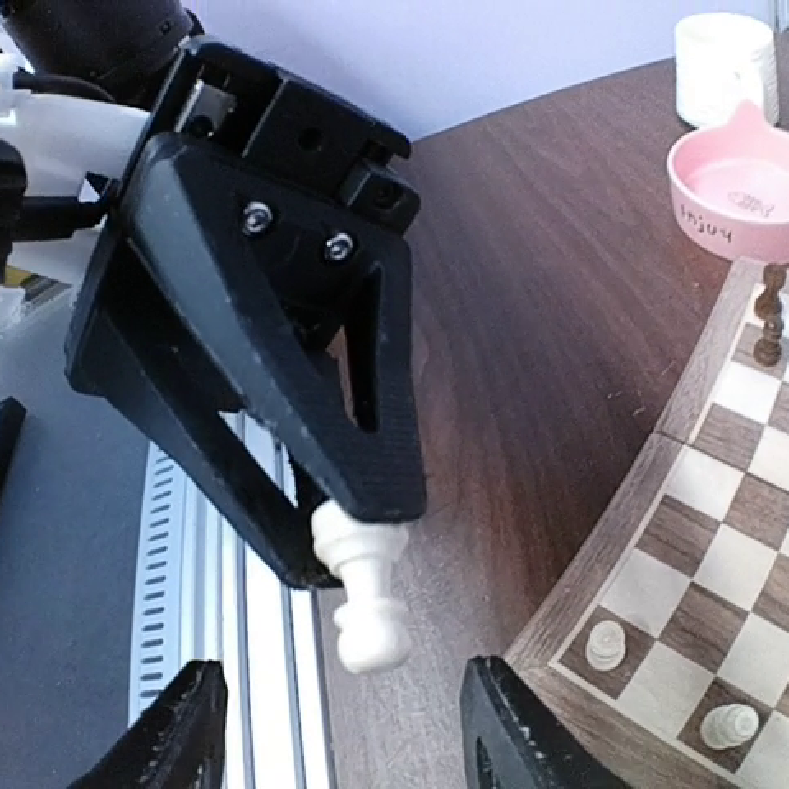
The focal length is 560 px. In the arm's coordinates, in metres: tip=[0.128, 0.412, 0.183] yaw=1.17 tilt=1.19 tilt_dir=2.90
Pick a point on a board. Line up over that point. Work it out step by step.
Board: pixel (719, 551)
Spot straight below the gripper: (493, 749)
Error right in the picture ≈ 0.115 m
Error up in the picture ≈ 0.057 m
Picture right, in the arm's axes = (cos(yaw), sin(yaw)) = (cos(1.17), sin(1.17)) = (0.390, 0.921)
Picture up, in the arm's axes = (-sin(yaw), cos(yaw)) = (-0.921, 0.390)
Move = error right · picture right + error up · picture up = 0.115 · (0.390, 0.921) + 0.057 · (-0.921, 0.390) = (-0.008, 0.128) m
New position = tip + move = (0.128, 0.412) + (-0.008, 0.128) = (0.120, 0.540) m
Distance to move = √((-0.008)² + 0.128²) = 0.128 m
Lined up to begin with (within 0.02 m)? 0.128 ≥ 0.02, so no
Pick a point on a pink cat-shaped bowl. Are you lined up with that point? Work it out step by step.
Pink cat-shaped bowl: pixel (752, 184)
Spot straight below the gripper: (493, 749)
Error right in the picture ≈ 0.276 m
Error up in the picture ≈ 0.303 m
Picture right, in the arm's axes = (cos(yaw), sin(yaw)) = (cos(1.17), sin(1.17)) = (0.390, 0.921)
Picture up, in the arm's axes = (-sin(yaw), cos(yaw)) = (-0.921, 0.390)
Move = error right · picture right + error up · picture up = 0.276 · (0.390, 0.921) + 0.303 · (-0.921, 0.390) = (-0.171, 0.372) m
New position = tip + move = (0.128, 0.412) + (-0.171, 0.372) = (-0.043, 0.784) m
Distance to move = √((-0.171)² + 0.372²) = 0.409 m
Lined up (within 0.02 m)? 0.409 ≥ 0.02, so no
